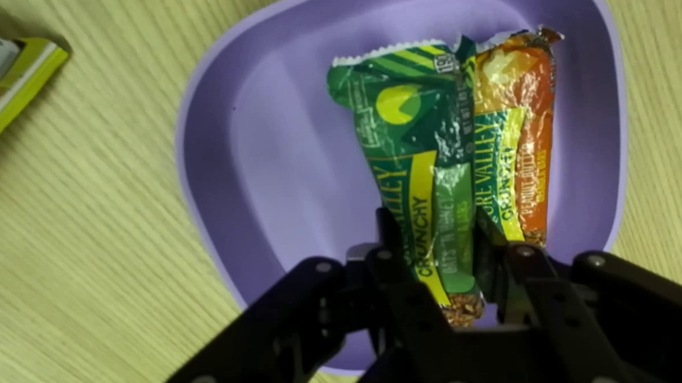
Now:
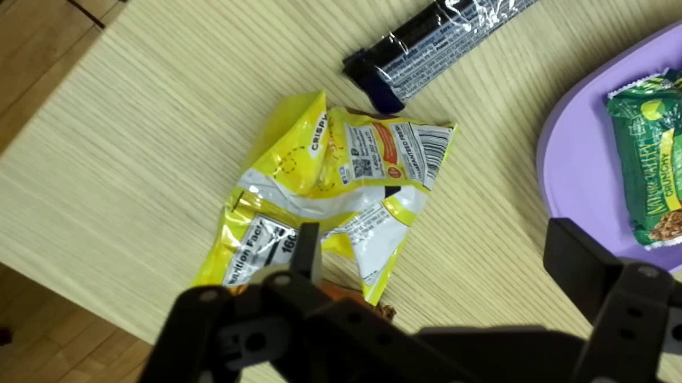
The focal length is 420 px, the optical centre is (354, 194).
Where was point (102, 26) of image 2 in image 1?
out of view
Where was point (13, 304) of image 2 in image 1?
out of view
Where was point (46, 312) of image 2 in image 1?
out of view
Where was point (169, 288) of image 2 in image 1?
out of view
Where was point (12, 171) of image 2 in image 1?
out of view
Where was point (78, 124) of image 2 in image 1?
out of view
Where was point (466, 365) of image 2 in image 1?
on the gripper
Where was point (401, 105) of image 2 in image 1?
out of view
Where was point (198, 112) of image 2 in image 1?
out of view
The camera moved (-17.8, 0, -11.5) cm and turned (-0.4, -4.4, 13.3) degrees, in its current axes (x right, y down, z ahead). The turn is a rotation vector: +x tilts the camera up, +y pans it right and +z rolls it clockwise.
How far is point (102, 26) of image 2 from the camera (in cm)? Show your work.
Match in image 1: out of view, so can't triangulate
Depth by eye ≈ 88.8 cm
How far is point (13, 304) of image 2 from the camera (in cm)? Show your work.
Match in image 1: out of view, so can't triangulate
Depth by eye ≈ 114.1 cm
